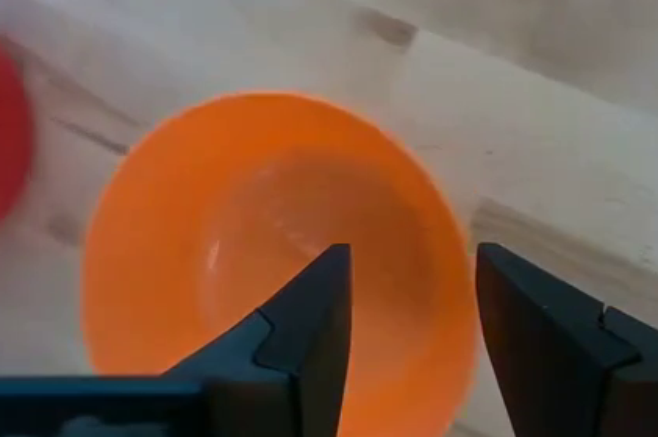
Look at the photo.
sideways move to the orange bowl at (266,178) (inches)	left: 2.0
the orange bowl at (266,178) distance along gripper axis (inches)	3.1
